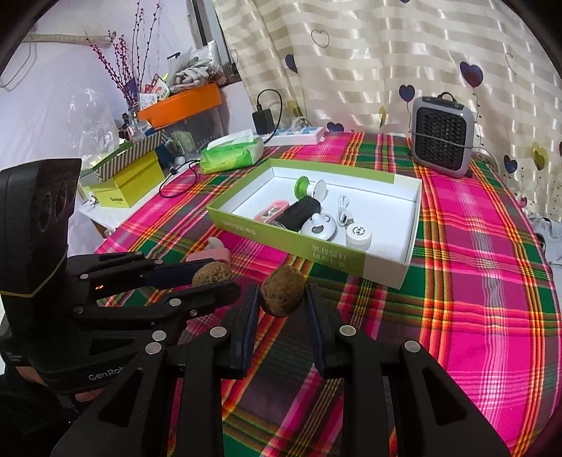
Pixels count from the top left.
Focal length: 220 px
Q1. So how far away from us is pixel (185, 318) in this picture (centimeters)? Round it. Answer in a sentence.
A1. Pixel (185, 318) sits 11 centimeters from the camera.

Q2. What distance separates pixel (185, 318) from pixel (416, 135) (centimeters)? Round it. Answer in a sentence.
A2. Measured in 3D, the distance from pixel (185, 318) to pixel (416, 135) is 41 centimeters.

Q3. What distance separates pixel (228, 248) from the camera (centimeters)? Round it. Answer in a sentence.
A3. Pixel (228, 248) is at a depth of 25 centimeters.

